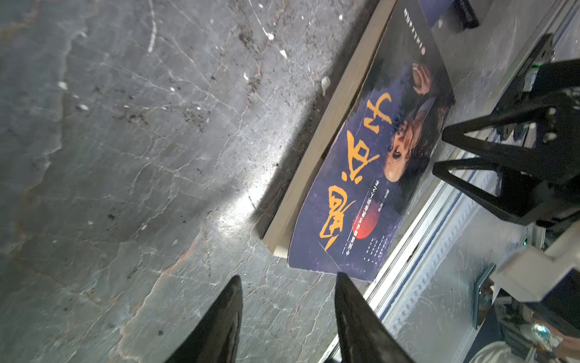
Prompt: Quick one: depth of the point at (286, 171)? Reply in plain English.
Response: Measured from the camera, the point at (286, 171) is 15.3 cm away.

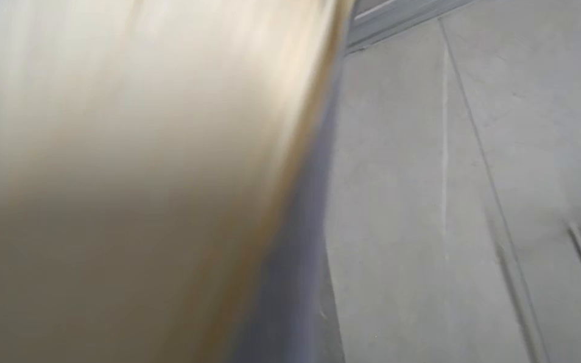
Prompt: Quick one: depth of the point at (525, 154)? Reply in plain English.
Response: Measured from the camera, the point at (525, 154) is 56.4 cm away.

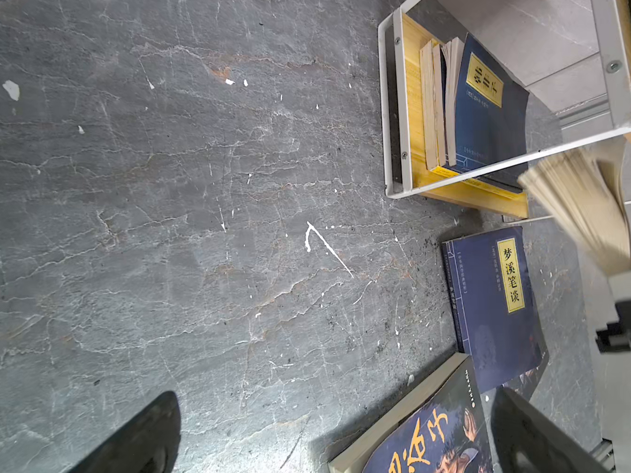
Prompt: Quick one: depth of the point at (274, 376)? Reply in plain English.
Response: Measured from the camera, the point at (274, 376) is 25.0 cm away.

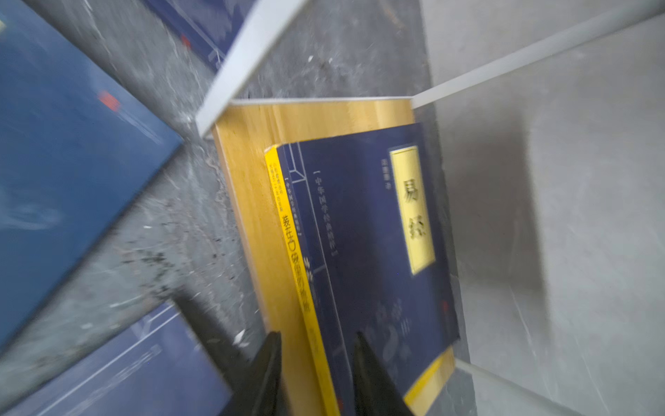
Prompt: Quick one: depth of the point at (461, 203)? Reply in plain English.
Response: Measured from the camera, the point at (461, 203) is 37.5 cm away.

